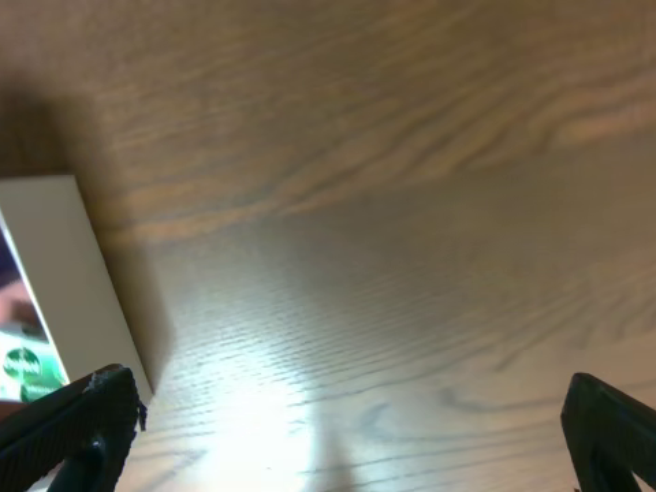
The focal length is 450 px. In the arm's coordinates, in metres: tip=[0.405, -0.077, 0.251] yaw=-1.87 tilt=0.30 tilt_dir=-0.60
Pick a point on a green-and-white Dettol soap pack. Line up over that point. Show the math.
Green-and-white Dettol soap pack: at (25, 375)
Spot straight below the gripper: (315, 241)
Gap right in the picture ≈ -0.215 m
Gap up in the picture ≈ -0.096 m
Picture right, in the arm's axes = (cos(yaw), sin(yaw)) = (cos(-1.87), sin(-1.87)) = (-0.295, -0.956)
Picture up, in the arm's axes = (-sin(yaw), cos(yaw)) = (0.956, -0.295)
Move = gap right × picture right + gap up × picture up = -0.215 × (-0.295, -0.956) + (-0.096) × (0.956, -0.295) = (-0.028, 0.234) m
New position = tip + move = (0.405, -0.077) + (-0.028, 0.234) = (0.377, 0.157) m
Distance to move = √((-0.028)² + 0.234²) = 0.236 m
Lined up before moving (within 0.02 m)? 0.236 ≥ 0.02, so no
